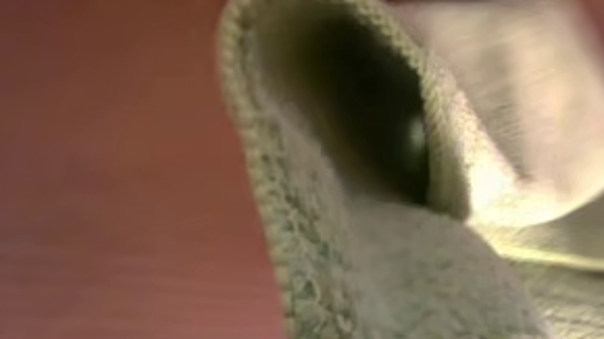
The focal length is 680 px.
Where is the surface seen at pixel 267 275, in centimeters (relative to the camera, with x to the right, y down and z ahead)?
(-1.1, 3.7, 24.0)

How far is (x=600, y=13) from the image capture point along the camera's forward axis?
1.092 ft

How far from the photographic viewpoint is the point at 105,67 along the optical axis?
0.620 feet

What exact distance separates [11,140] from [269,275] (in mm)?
95

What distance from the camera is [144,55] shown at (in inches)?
7.64

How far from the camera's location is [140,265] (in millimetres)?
209

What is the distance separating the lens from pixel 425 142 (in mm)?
133

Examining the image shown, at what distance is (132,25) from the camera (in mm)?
190

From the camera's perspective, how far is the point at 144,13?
0.628ft

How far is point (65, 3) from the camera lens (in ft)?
0.59

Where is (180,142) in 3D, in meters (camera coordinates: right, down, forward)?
(-0.034, -0.008, 0.207)

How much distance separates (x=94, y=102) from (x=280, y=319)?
102 millimetres

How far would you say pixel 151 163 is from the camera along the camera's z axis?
0.667 feet

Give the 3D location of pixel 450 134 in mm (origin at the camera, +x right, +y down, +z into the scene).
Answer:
(30, -7, 132)
